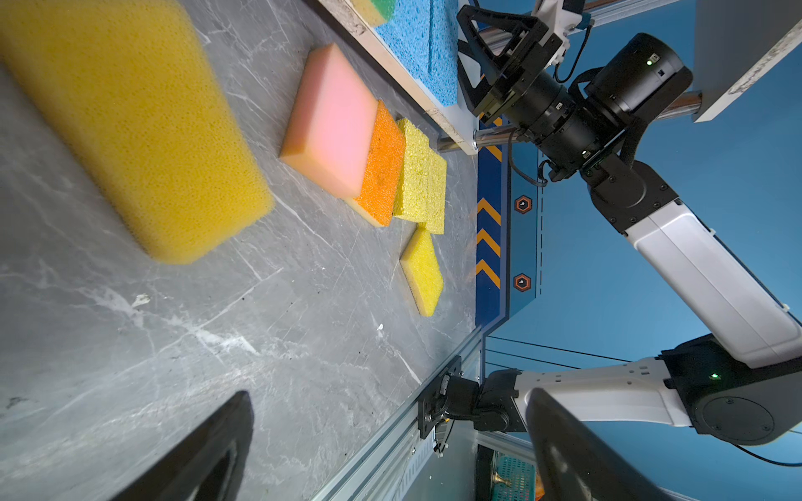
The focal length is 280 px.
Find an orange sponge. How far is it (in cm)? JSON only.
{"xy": [374, 202], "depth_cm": 30.3}
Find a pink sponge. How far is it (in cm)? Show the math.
Position in the image: (330, 131)
Endpoints: (317, 183), (349, 63)
Span in the image = sqrt((349 - 317)**2 + (183 - 63)**2) = 124 px
Physical span ~ 10.3 cm
Distance from the camera = focal length * physical span / span in the image = 280 * 10.3 / 124 = 23.3 cm
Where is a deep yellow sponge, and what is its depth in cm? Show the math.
Position in the image: (107, 61)
Endpoints: (73, 152), (204, 53)
Span in the image = sqrt((204 - 73)**2 + (152 - 53)**2) = 164 px
Physical span ~ 7.6 cm
Distance from the camera = focal length * physical span / span in the image = 280 * 7.6 / 164 = 13.0 cm
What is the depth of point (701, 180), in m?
0.582
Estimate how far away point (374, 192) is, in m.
0.302
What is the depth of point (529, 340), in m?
0.756
